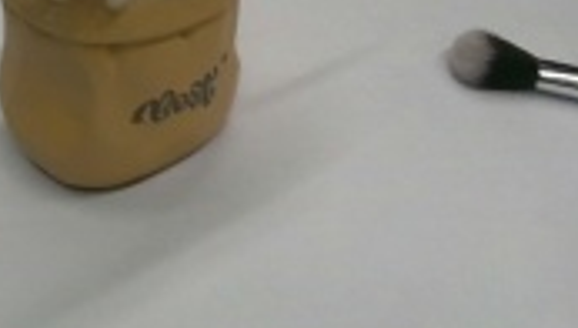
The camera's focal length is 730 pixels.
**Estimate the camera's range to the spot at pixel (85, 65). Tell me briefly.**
20.7 centimetres or so.

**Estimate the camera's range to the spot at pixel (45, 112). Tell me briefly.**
22.4 centimetres or so.

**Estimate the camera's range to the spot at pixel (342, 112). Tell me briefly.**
29.0 centimetres or so.

